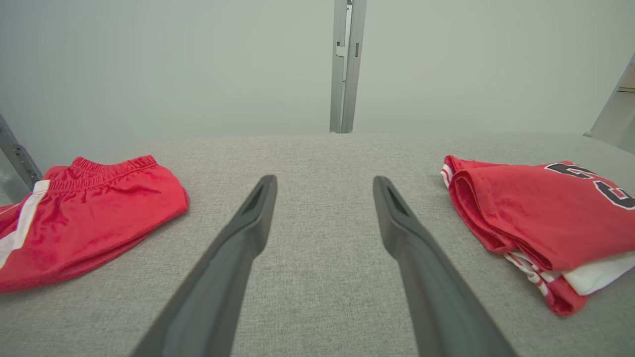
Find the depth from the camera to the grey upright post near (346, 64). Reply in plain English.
Depth: 690 mm.

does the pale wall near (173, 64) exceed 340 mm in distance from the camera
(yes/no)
yes

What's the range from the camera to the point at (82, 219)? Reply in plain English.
I'd say 230 mm.

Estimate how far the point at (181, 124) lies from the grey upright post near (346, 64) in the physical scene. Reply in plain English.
approx 526 mm

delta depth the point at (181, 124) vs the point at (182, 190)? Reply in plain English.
Approximately 464 mm.

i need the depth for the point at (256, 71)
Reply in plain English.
It's roughly 676 mm from the lens.

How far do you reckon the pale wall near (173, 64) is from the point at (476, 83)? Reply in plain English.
Roughly 895 mm.

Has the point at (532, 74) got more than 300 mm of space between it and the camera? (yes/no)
yes

